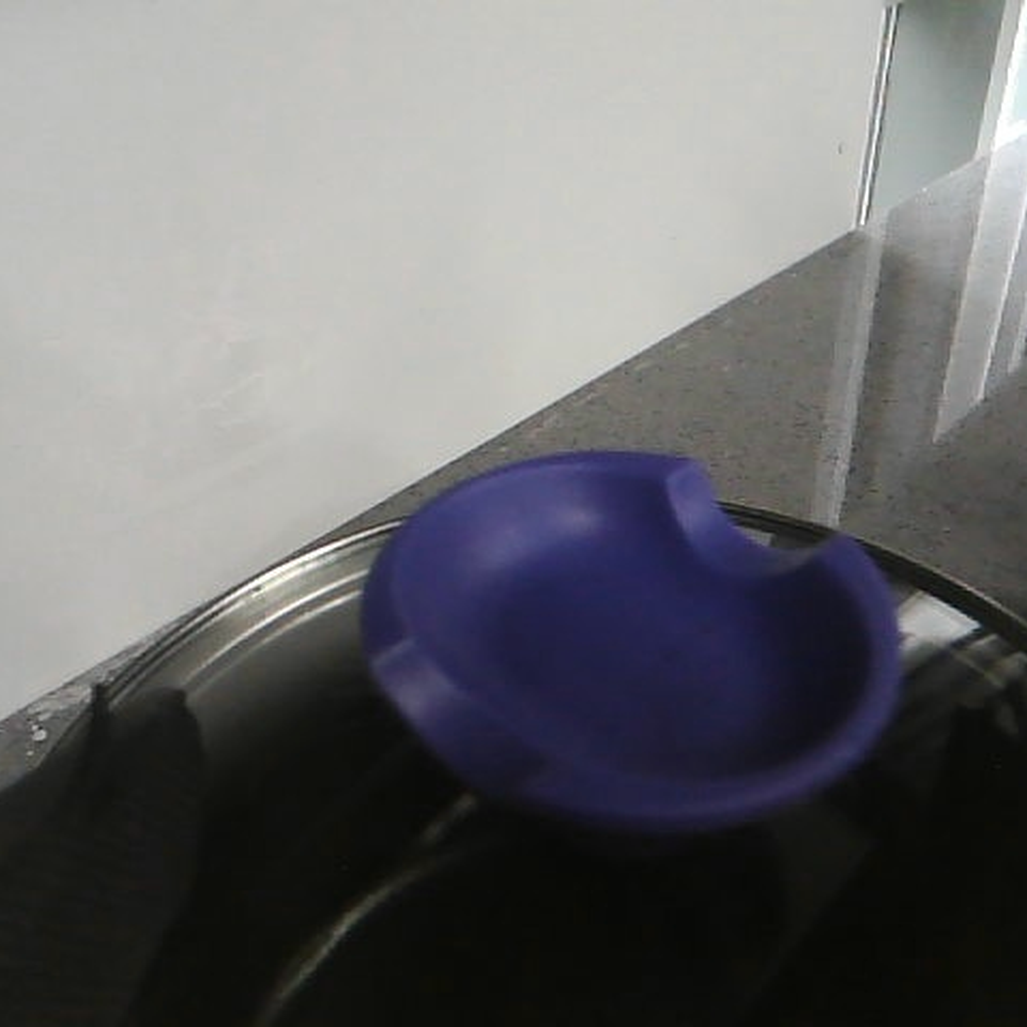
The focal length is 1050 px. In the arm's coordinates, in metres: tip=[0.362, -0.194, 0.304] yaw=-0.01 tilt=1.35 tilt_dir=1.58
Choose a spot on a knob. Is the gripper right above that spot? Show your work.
Knob: pixel (640, 640)
Going straight down, the gripper lands at: (571, 771)
Error right in the picture: about 0.009 m
Error up in the picture: about 0.018 m
Picture right, in the arm's axes = (cos(yaw), sin(yaw)) = (cos(-0.01), sin(-0.01)) = (1.000, -0.010)
Picture up, in the arm's axes = (-sin(yaw), cos(yaw)) = (0.010, 1.000)
Move = error right * picture right + error up * picture up = 0.009 * (1.000, -0.010) + 0.018 * (0.010, 1.000) = (0.009, 0.018) m
Goal = tip + move = (0.362, -0.194) + (0.009, 0.018) = (0.371, -0.176) m
Length of the move = sqrt(0.009^2 + 0.018^2) = 0.02012 m
Lined up (within 0.02 m)? 0.02012 >= 0.02, so no
